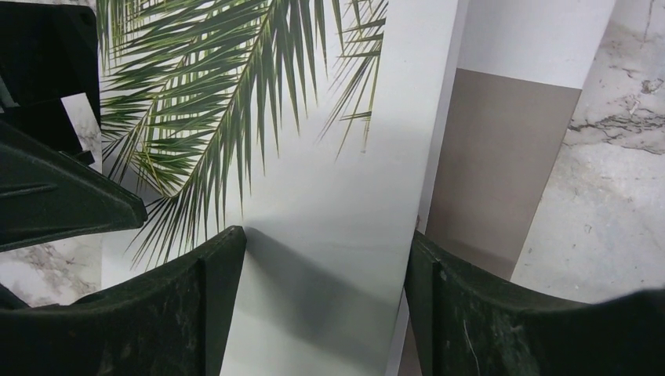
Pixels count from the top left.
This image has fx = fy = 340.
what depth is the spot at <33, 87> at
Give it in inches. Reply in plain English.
The camera is separated from the spot at <33, 87> by 7.2 inches.
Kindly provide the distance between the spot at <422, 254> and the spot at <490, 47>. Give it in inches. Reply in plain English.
From the spot at <422, 254> to the spot at <490, 47> it is 4.1 inches.
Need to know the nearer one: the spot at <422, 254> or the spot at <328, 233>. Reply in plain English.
When the spot at <422, 254> and the spot at <328, 233> are compared by distance to the camera, the closer is the spot at <422, 254>.
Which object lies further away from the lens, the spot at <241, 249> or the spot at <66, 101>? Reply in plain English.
As for the spot at <241, 249> and the spot at <66, 101>, the farther away is the spot at <66, 101>.
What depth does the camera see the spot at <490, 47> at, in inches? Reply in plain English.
From the viewpoint of this photo, the spot at <490, 47> is 5.9 inches away.
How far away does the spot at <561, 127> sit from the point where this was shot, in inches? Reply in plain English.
The distance from the camera to the spot at <561, 127> is 5.6 inches.
